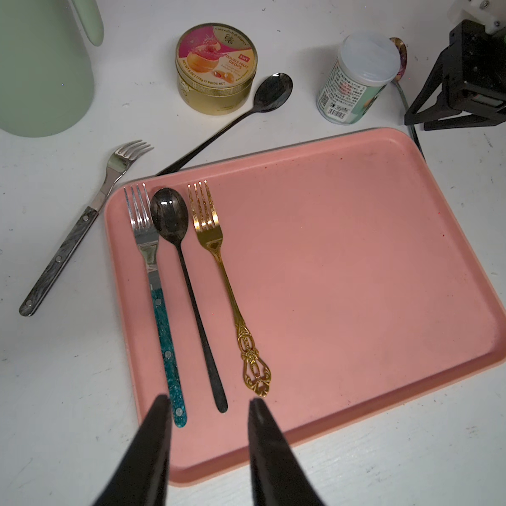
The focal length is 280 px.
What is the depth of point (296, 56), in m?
0.396
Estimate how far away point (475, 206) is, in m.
0.345
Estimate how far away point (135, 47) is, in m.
0.381
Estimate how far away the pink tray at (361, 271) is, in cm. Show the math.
Physical size ~ 38.4 cm
Opposite edges: (126, 347), (456, 221)
Apparent size = sqrt((456 - 126)**2 + (347 - 221)**2) = 353 px
Distance from the camera = focal length * physical size / apparent size = 280 * 38.4 / 353 = 30.5 cm
